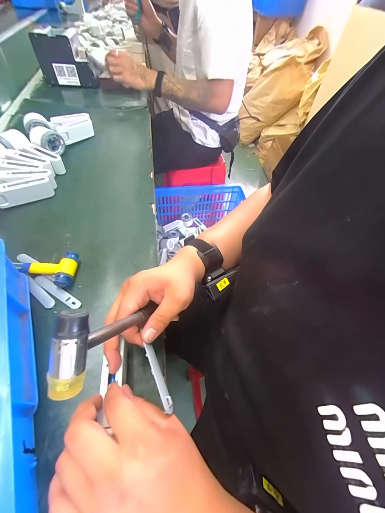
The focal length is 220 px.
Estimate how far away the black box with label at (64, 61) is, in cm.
75.5
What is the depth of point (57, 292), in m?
0.34
